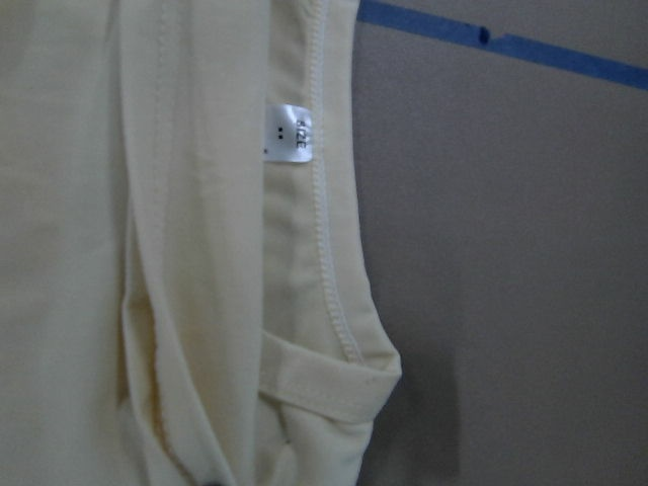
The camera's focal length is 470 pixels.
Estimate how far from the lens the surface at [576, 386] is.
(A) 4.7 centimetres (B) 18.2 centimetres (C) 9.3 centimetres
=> (B) 18.2 centimetres
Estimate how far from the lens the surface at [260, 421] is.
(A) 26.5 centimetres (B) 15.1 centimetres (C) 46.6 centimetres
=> (B) 15.1 centimetres
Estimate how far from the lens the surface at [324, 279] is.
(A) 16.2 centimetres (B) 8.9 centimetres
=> (A) 16.2 centimetres
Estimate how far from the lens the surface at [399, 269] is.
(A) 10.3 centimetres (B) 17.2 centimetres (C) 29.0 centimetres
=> (B) 17.2 centimetres
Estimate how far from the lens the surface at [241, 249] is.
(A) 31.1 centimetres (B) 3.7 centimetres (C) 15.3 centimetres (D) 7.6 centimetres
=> (C) 15.3 centimetres
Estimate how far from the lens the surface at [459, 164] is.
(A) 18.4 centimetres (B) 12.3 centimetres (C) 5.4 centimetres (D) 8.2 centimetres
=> (A) 18.4 centimetres
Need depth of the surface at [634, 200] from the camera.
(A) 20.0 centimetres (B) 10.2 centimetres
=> (A) 20.0 centimetres
